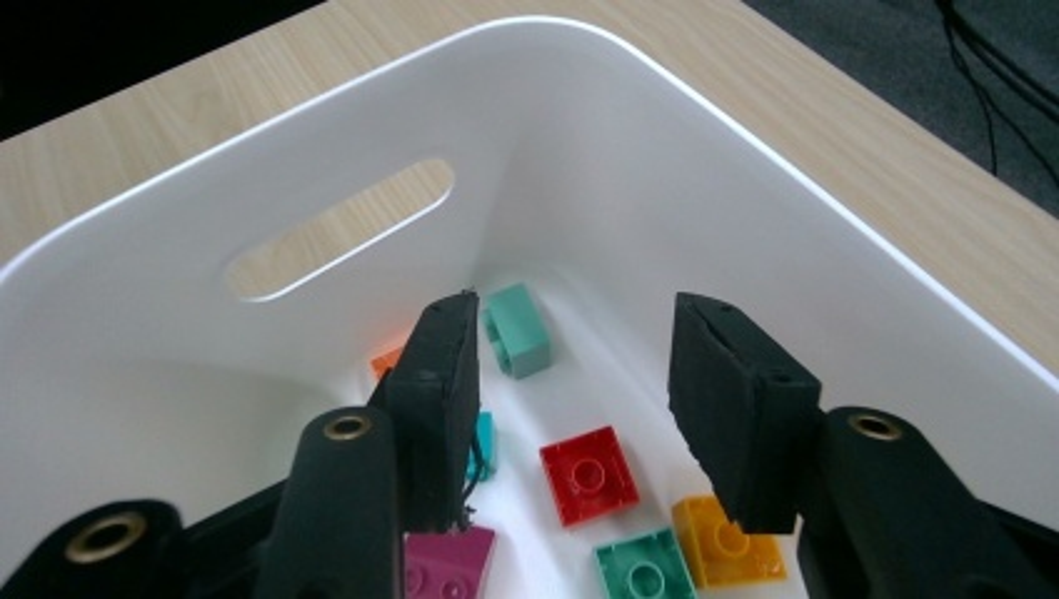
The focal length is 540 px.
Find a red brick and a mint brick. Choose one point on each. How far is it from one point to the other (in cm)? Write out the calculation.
Red brick: pixel (593, 477), depth ≈ 22.0 cm
Mint brick: pixel (518, 328), depth ≈ 23.7 cm
Offset in the image plane ≈ 6.7 cm
Depth offset = 23.7 - 22.0 = 1.7 cm
Distance = √(offset in the image plane² + depth offset²) = √(6.7² + 1.7²) = 6.9 cm
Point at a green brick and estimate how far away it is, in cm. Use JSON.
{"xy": [648, 565], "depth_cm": 19.6}
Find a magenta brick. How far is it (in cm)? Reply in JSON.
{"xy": [445, 562], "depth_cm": 19.5}
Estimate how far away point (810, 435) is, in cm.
7.1
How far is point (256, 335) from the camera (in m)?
0.19
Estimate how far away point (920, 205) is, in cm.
29.9
